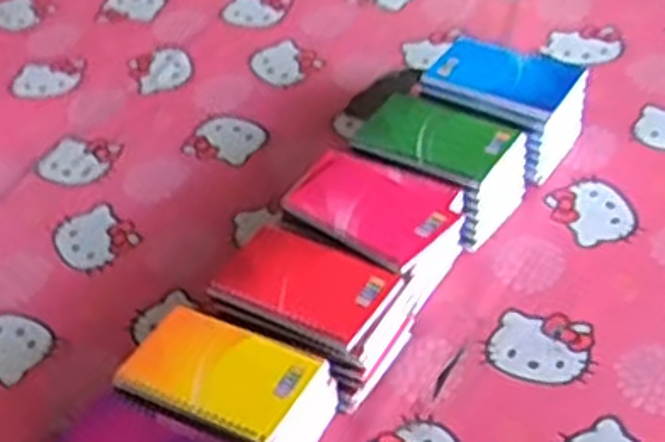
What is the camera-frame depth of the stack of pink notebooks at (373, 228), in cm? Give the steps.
Edge pixels: (313, 163), (455, 262)
Actual size across the view ≈ 14.9 cm
Size in the image = √((455 − 313)² + (262 − 163)²) = 173 px
Focal length ≈ 980 px
Depth = focal length × actual size / size in the image = 980 × 14.9 / 173 = 84.4 cm
